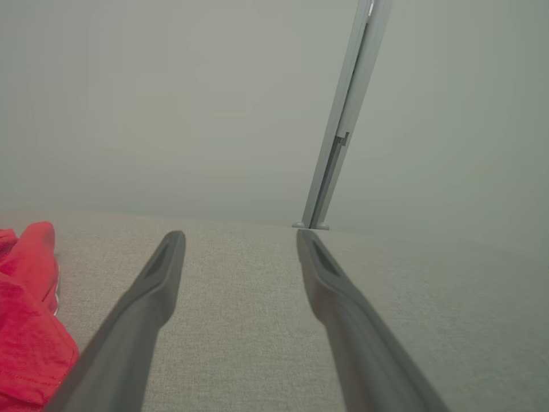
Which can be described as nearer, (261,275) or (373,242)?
(261,275)

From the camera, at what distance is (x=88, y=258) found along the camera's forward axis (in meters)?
0.298

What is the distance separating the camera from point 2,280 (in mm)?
178

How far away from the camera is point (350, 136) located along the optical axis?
2.433 feet

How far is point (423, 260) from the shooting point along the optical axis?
46.3 centimetres

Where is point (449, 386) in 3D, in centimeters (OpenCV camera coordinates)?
(15.2, 15.7, 24.5)

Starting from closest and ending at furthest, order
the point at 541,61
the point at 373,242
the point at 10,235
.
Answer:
the point at 10,235, the point at 373,242, the point at 541,61

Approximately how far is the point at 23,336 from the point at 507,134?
3.476ft

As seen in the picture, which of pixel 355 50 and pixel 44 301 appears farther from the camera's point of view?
pixel 355 50

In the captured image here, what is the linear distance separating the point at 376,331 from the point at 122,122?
67.9cm

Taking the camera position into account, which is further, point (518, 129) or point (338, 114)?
point (518, 129)

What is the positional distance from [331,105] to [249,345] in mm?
602

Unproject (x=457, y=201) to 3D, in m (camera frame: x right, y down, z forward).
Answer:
(0.537, -0.012, 0.871)

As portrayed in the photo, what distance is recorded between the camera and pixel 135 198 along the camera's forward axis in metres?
0.674

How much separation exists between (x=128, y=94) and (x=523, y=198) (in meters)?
1.136

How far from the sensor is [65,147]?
588 millimetres

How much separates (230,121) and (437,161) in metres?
0.570

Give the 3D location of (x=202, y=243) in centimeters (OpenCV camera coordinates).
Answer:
(-9.9, 5.1, 37.8)

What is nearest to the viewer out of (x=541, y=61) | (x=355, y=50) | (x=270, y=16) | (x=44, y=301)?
(x=44, y=301)

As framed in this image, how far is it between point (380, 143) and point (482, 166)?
322mm

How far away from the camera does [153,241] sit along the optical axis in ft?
1.179

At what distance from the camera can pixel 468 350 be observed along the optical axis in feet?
0.950

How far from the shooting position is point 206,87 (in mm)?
612
